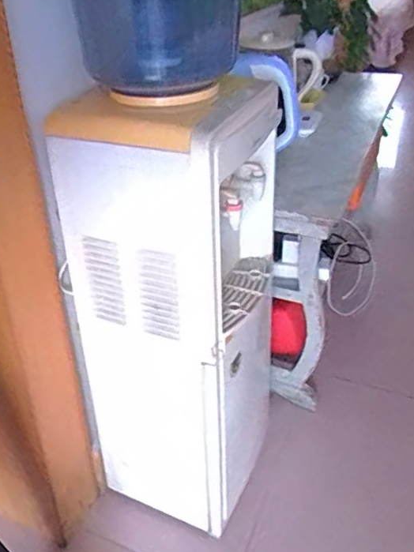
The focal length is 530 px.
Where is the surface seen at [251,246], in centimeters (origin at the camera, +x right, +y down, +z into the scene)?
(8.5, -5.7, 103.4)

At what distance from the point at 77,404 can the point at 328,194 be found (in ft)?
2.02

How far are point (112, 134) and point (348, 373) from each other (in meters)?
1.03

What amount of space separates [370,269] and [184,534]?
0.73 metres

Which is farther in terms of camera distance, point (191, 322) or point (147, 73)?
point (191, 322)

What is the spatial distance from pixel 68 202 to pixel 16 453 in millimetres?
549

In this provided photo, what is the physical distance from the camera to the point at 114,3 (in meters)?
0.68

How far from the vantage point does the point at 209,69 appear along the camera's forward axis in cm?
68.9

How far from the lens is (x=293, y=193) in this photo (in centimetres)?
109.7

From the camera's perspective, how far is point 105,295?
86.1 centimetres

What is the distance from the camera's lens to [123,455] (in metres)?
1.02

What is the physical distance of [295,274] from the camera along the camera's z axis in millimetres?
1228

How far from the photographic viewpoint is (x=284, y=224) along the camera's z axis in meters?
1.04

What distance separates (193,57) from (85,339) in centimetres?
50.8

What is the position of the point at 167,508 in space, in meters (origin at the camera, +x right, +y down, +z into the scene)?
(-0.080, 0.450, 1.097)

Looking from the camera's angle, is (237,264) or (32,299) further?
(237,264)

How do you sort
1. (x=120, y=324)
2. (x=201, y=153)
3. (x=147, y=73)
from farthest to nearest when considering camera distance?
(x=120, y=324)
(x=147, y=73)
(x=201, y=153)

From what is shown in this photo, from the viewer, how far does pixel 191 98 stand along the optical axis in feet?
2.46

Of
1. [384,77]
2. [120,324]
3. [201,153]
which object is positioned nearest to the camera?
[201,153]

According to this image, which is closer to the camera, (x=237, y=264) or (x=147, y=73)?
(x=147, y=73)

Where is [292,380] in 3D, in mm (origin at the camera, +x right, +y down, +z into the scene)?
(205, 248, 1342)

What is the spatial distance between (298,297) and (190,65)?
674 millimetres

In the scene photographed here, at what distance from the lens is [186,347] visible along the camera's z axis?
0.84 m
